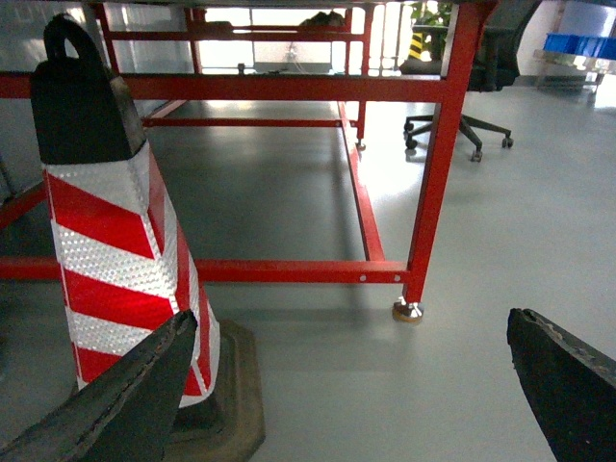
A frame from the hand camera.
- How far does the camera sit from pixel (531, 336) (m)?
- I'd say 0.091 m.
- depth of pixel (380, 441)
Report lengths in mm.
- Close to 693 mm.
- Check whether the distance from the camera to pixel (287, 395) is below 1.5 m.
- Yes
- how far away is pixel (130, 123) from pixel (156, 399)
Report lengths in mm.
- About 468 mm.
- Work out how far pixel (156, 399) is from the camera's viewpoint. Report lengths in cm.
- 8.0 cm.
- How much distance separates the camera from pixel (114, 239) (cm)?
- About 49.7 cm from the camera.
